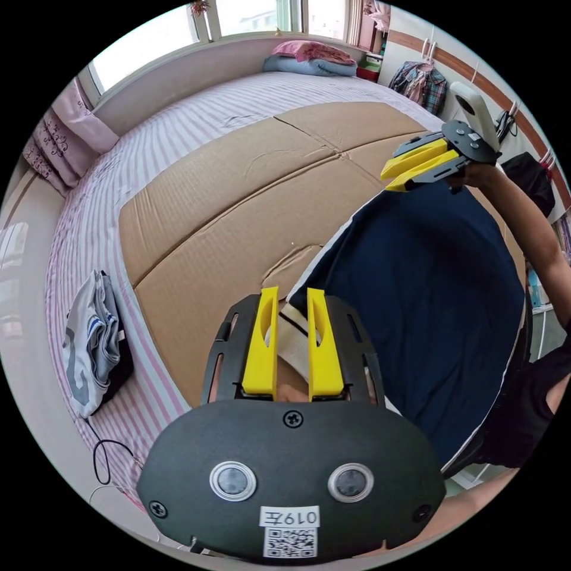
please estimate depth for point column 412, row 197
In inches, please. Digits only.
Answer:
18.7
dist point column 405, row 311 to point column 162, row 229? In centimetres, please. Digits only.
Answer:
82.0
